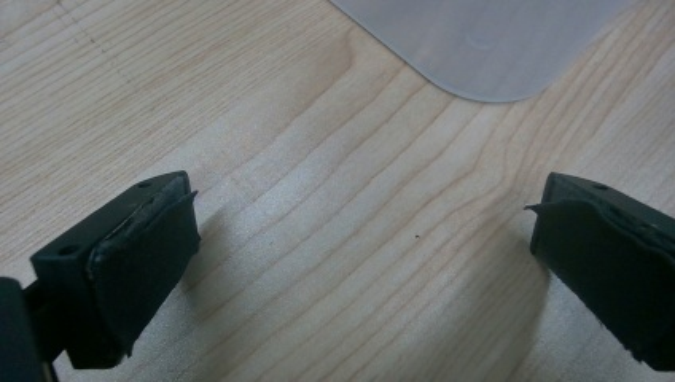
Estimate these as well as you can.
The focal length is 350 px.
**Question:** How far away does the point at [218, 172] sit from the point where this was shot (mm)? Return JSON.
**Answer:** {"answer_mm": 105}

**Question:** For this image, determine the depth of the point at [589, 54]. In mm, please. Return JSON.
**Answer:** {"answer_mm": 122}

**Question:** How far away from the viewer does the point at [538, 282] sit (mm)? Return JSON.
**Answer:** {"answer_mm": 92}

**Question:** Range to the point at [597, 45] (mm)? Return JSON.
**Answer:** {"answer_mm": 123}

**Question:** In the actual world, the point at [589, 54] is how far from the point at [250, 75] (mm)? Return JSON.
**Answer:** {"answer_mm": 120}

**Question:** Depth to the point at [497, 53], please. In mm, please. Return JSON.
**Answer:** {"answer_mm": 121}

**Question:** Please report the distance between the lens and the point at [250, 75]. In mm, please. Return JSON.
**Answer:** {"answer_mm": 118}

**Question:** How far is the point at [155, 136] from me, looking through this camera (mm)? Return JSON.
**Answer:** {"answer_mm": 109}

